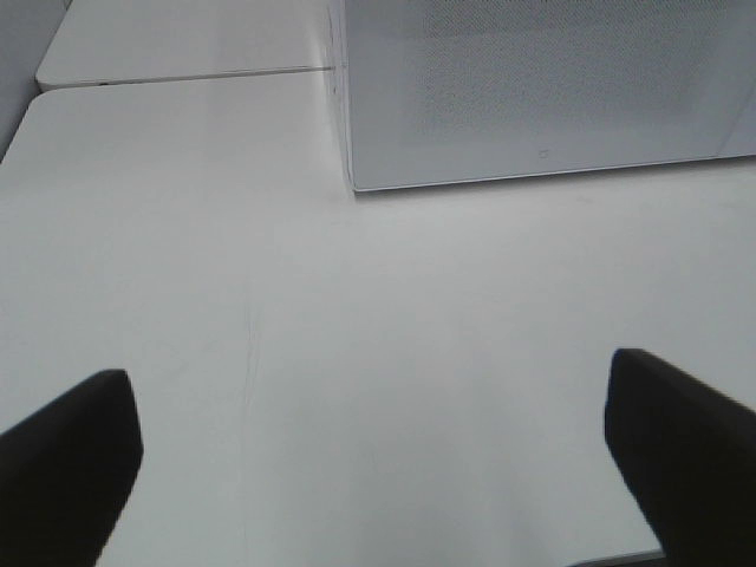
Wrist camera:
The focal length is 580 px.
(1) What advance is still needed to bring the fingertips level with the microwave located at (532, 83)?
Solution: Measured along the approach axis, the fingertips are short of the microwave located at (532, 83) by 384 mm.
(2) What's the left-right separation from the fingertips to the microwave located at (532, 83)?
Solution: Measured sideways from the fingers, the position of the microwave located at (532, 83) is 130 mm to the right.
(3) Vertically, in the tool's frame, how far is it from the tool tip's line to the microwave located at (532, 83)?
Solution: The end-effector-frame vertical offset from the gripper line to the microwave located at (532, 83) comes out to 37 mm up.
